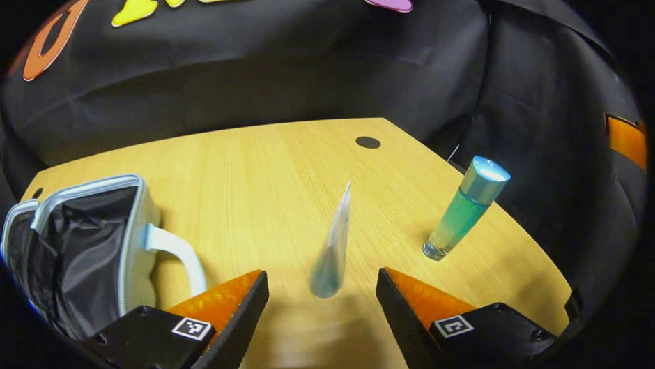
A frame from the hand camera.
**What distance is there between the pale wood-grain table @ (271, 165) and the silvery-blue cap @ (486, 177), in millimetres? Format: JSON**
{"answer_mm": 301}

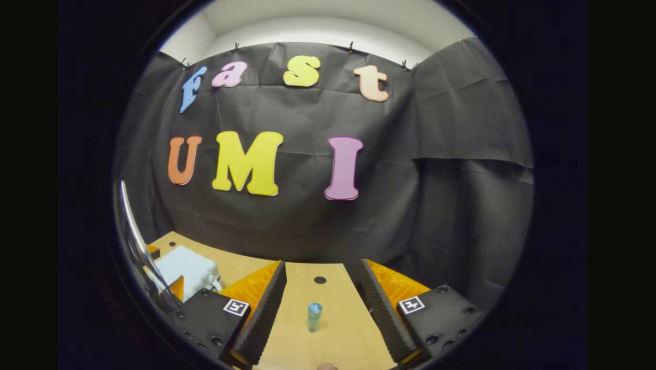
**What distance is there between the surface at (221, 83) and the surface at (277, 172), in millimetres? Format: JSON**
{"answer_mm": 719}

